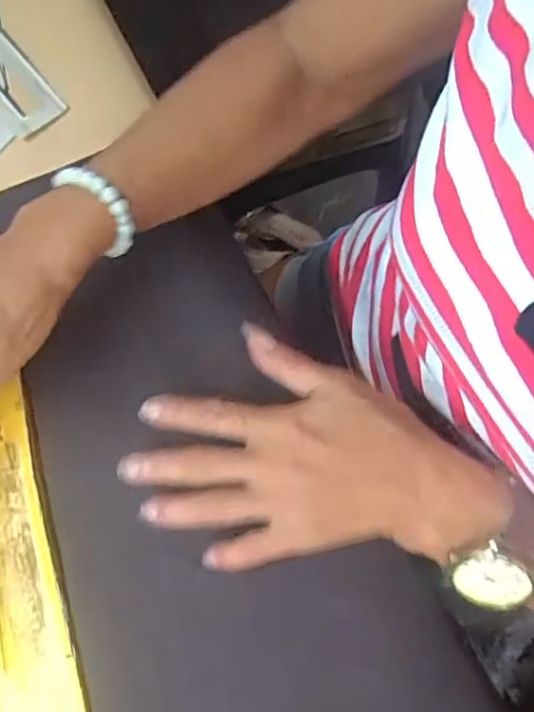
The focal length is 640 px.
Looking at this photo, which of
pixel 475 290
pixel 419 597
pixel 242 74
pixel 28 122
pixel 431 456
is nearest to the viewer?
pixel 475 290

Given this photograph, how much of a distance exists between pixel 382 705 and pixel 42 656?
0.571 feet

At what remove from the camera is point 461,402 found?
31.9 cm

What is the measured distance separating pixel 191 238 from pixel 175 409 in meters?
0.111

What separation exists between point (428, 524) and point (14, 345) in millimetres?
209

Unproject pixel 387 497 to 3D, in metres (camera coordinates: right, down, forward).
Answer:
(0.054, 0.064, 0.298)

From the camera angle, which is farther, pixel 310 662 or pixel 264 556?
pixel 310 662

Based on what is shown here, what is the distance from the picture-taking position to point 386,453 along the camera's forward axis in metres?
0.300

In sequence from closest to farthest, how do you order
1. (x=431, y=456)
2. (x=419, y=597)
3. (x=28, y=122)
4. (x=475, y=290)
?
(x=475, y=290), (x=431, y=456), (x=419, y=597), (x=28, y=122)

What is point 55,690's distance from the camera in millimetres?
316

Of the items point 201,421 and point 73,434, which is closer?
point 201,421

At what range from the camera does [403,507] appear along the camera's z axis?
0.298m

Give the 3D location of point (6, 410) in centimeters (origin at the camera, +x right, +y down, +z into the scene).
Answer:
(-14.8, 3.0, 35.3)

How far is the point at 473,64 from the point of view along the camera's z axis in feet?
0.767

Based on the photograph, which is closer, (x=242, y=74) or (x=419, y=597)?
(x=242, y=74)

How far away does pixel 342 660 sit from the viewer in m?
0.353

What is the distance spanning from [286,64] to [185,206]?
0.093 metres

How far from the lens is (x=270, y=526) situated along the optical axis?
1.038 ft

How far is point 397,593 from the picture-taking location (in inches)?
14.48

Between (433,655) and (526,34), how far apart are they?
0.297m

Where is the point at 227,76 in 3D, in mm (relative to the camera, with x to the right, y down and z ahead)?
(-21, -149, 331)

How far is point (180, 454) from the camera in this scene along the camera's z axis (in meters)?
0.325

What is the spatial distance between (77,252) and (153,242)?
7.2cm
